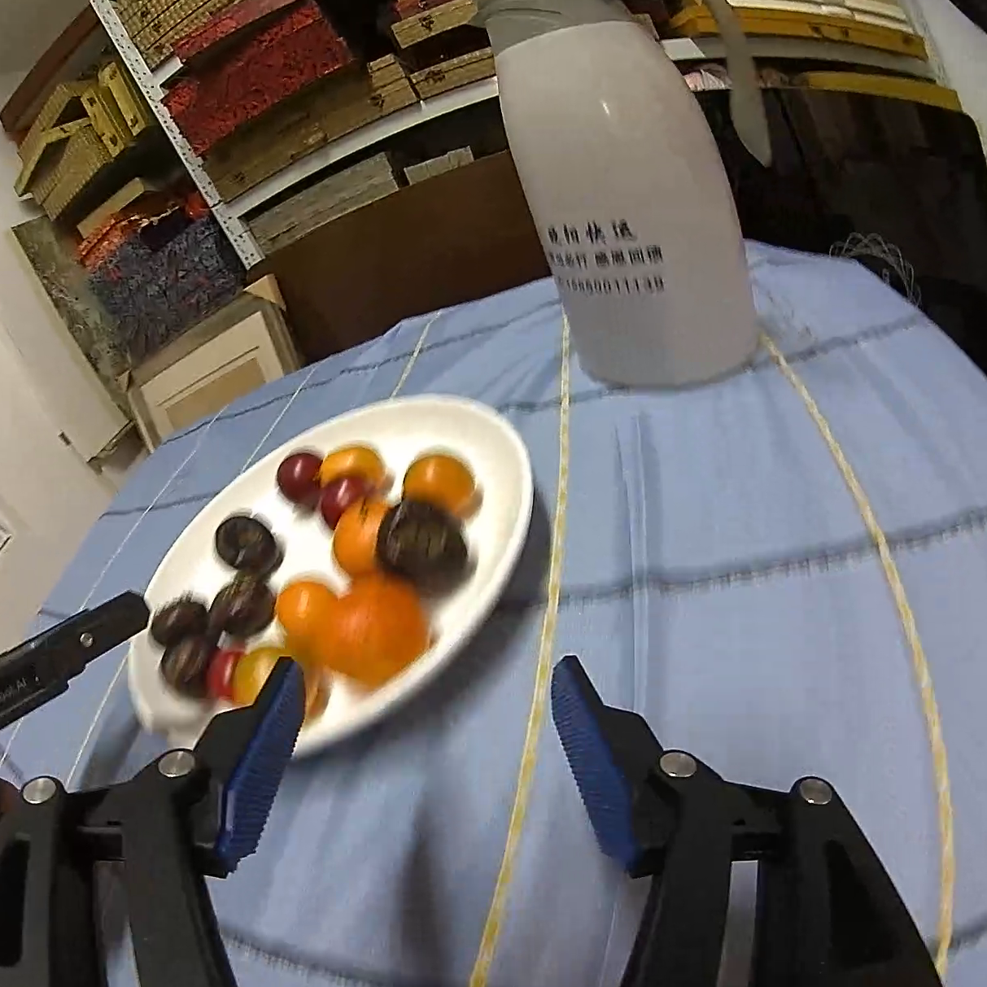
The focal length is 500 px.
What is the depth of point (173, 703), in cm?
23.3
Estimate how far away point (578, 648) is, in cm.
19.1
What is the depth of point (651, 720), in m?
0.157
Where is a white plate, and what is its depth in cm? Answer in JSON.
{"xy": [411, 426], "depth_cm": 32.6}
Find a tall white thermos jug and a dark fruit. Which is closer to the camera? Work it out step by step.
Tall white thermos jug: pixel (610, 140), depth ~ 19.0 cm
Dark fruit: pixel (420, 540), depth ~ 21.1 cm
Comparison: 19.0 < 21.1
Closer: tall white thermos jug
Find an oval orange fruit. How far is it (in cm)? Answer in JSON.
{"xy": [356, 530], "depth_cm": 23.2}
